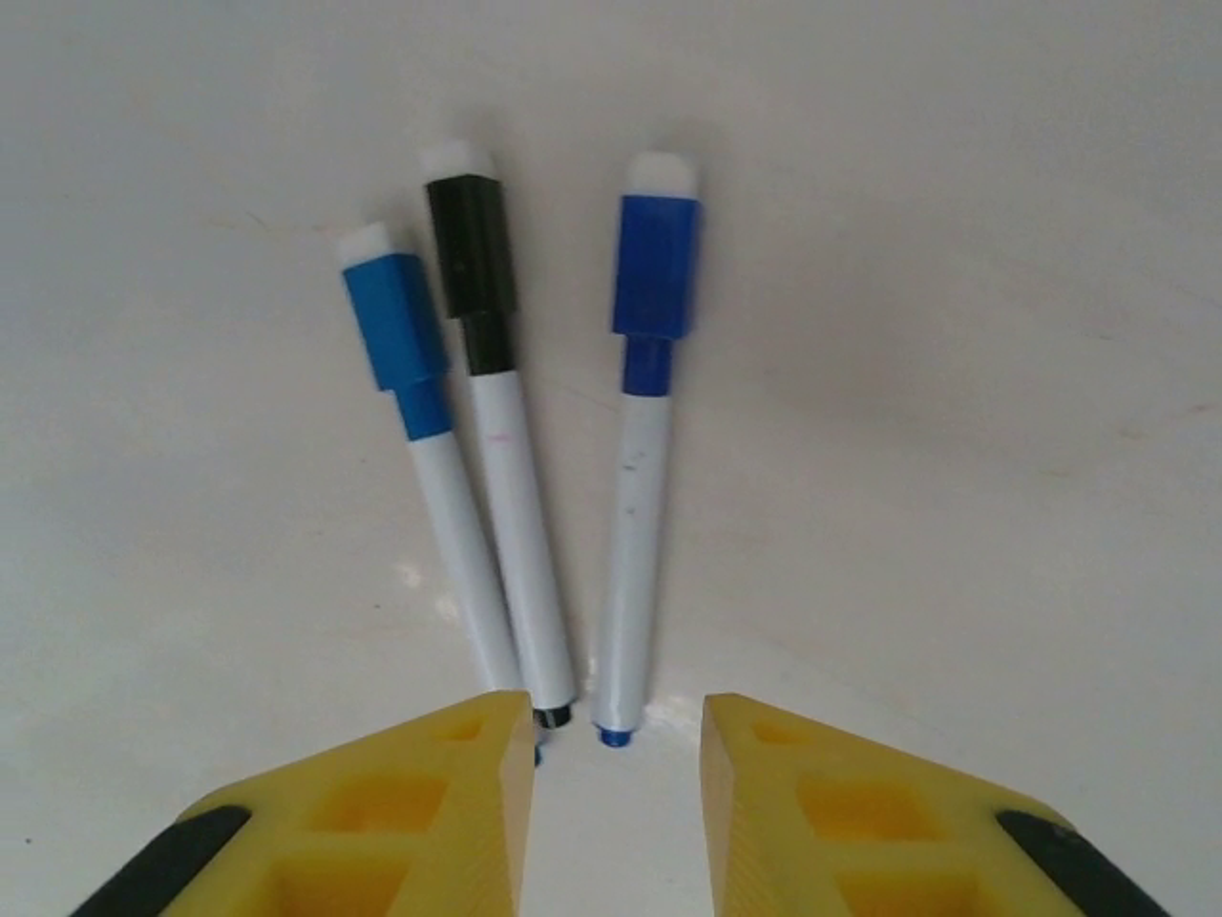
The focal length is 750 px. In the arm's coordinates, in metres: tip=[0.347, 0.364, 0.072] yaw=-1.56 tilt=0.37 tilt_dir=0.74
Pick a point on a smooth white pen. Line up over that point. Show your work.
Smooth white pen: at (659, 209)
Going straight down, the gripper lands at: (688, 581)
Offset right in the image: about -0.003 m
Offset up in the image: about 0.067 m
Image right, in the arm's axes = (cos(yaw), sin(yaw)) = (cos(-1.56), sin(-1.56)) = (0.011, -1.000)
Image up, in the arm's axes = (-sin(yaw), cos(yaw)) = (1.000, 0.011)
Move = offset right * image right + offset up * image up = -0.003 * (0.011, -1.000) + 0.067 * (1.000, 0.011) = (0.067, 0.004) m
New position = tip + move = (0.347, 0.364) + (0.067, 0.004) = (0.414, 0.368) m
Length of the move = sqrt(0.067^2 + 0.004^2) = 0.067 m
Lined up before the move (within 0.02 m)? 0.067 >= 0.02, so no
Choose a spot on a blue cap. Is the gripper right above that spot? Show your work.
Blue cap: at (384, 277)
Going straight down, the gripper lands at: (688, 581)
Offset right in the image: about -0.055 m
Offset up in the image: about 0.058 m
Image right, in the arm's axes = (cos(yaw), sin(yaw)) = (cos(-1.56), sin(-1.56)) = (0.011, -1.000)
Image up, in the arm's axes = (-sin(yaw), cos(yaw)) = (1.000, 0.011)
Move = offset right * image right + offset up * image up = -0.055 * (0.011, -1.000) + 0.058 * (1.000, 0.011) = (0.057, 0.056) m
New position = tip + move = (0.347, 0.364) + (0.057, 0.056) = (0.404, 0.420) m
Length of the move = sqrt(0.057^2 + 0.056^2) = 0.080 m
Lined up (within 0.02 m)? 0.080 >= 0.02, so no
